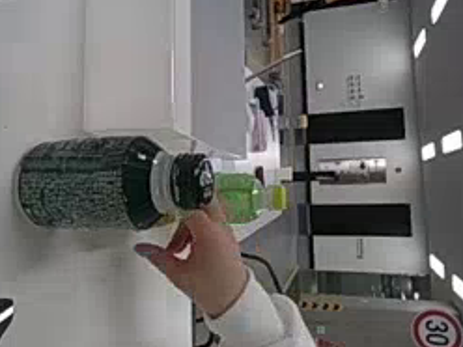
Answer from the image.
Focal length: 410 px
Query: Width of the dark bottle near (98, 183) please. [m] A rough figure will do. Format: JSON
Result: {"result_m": 0.06}
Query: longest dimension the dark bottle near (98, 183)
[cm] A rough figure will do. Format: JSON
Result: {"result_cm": 14}
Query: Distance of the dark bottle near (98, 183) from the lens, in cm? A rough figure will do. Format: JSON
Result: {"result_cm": 26}
